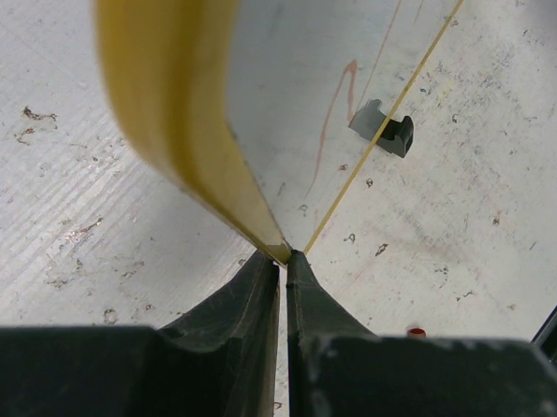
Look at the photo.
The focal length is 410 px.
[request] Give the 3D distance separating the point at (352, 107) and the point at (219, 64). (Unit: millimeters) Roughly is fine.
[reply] 84
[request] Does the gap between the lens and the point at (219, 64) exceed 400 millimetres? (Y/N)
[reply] N.
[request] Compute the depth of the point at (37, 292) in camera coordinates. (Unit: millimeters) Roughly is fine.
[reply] 209
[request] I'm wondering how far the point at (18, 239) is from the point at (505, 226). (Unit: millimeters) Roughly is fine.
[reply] 309
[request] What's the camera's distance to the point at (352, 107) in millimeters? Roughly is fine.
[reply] 251
